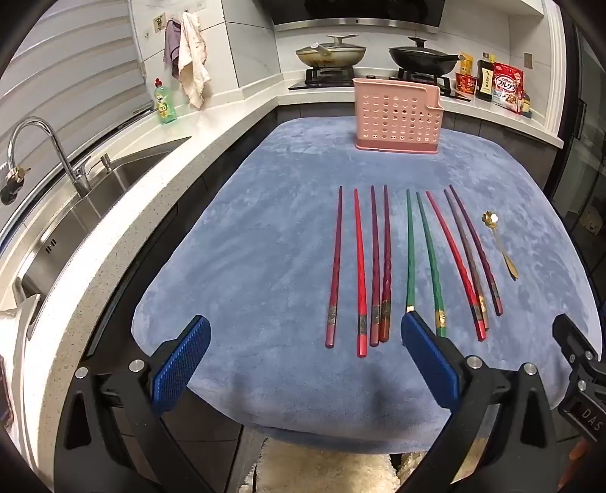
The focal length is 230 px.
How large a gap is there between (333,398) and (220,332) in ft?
0.405

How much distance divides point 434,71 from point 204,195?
1015 mm

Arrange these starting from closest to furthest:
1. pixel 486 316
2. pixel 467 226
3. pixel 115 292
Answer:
pixel 486 316
pixel 115 292
pixel 467 226

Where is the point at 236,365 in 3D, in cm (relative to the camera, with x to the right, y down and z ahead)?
(-6.1, 10.8, 18.6)

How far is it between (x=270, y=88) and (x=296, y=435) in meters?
1.171

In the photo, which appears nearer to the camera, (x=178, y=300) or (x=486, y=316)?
(x=486, y=316)

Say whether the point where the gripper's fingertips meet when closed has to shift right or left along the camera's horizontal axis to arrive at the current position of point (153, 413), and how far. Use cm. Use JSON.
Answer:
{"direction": "left", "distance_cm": 4.3}

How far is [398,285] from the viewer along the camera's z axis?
224mm

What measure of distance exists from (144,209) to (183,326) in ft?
0.613

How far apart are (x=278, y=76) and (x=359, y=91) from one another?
97.7 centimetres

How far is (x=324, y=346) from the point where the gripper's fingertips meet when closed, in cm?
8.4

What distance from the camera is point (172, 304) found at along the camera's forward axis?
0.236 m

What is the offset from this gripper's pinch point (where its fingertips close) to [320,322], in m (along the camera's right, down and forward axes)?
(0.016, 0.036, 0.077)

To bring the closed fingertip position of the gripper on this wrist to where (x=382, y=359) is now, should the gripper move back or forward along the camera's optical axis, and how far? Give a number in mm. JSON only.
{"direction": "forward", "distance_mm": 45}

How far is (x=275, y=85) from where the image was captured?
94.8 cm

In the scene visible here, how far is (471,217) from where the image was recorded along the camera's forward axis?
278 mm

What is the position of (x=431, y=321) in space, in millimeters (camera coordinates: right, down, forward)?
(122, 72, 191)

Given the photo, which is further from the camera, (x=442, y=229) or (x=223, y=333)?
(x=442, y=229)

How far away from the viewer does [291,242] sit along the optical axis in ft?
0.918

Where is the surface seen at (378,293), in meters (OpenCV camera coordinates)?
(0.074, 0.046, 0.218)

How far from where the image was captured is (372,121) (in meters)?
0.390

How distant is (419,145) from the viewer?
409 mm

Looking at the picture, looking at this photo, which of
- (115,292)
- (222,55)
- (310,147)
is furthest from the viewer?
(222,55)

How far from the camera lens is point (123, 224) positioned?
261mm

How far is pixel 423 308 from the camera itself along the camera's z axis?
20.1 centimetres

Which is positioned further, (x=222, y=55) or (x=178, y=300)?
(x=222, y=55)

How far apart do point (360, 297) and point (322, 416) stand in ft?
0.383
